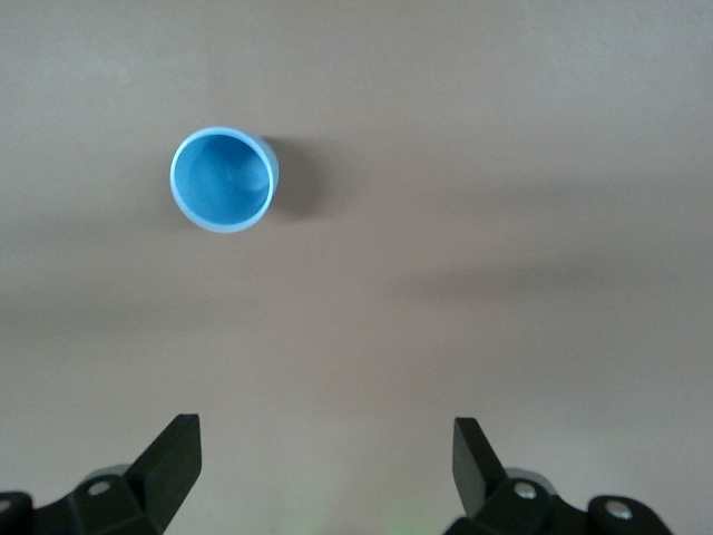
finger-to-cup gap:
32.7 centimetres
